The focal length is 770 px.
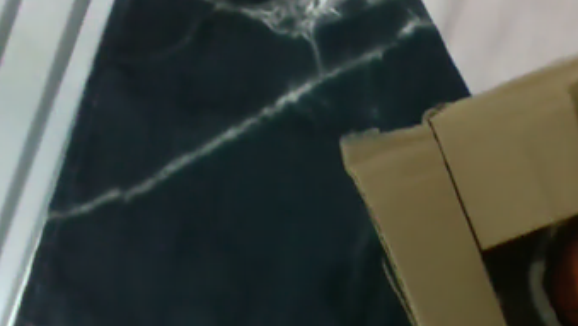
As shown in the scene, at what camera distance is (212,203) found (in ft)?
1.513

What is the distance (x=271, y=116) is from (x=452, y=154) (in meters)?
0.178

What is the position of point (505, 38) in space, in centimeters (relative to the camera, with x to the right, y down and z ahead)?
(12.3, -7.1, 43.0)

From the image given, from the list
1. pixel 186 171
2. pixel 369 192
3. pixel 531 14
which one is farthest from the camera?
pixel 186 171

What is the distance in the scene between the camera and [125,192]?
18.58 inches

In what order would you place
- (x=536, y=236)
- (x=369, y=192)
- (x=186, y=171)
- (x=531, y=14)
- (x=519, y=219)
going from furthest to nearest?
(x=186, y=171) > (x=531, y=14) > (x=536, y=236) > (x=519, y=219) > (x=369, y=192)

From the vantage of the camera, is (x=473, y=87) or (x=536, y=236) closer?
(x=536, y=236)

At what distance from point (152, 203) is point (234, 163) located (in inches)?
2.14

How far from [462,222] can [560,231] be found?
3.90 inches

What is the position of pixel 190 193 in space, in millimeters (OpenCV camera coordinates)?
(-57, 18, 464)

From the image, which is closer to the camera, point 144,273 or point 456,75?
point 456,75

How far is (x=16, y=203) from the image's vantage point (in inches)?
19.09

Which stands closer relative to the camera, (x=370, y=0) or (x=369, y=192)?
(x=369, y=192)

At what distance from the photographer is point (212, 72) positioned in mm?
463

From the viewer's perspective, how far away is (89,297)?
0.474 m

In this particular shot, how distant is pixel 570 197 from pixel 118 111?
284 millimetres

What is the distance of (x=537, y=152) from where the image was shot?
288mm

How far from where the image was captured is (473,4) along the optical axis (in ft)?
1.424

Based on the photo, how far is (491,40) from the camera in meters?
0.432

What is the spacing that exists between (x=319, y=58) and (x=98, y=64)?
0.132m

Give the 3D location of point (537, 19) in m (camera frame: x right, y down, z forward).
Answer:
(0.141, -0.082, 0.427)

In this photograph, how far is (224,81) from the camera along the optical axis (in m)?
0.462

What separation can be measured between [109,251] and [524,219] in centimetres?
27.0
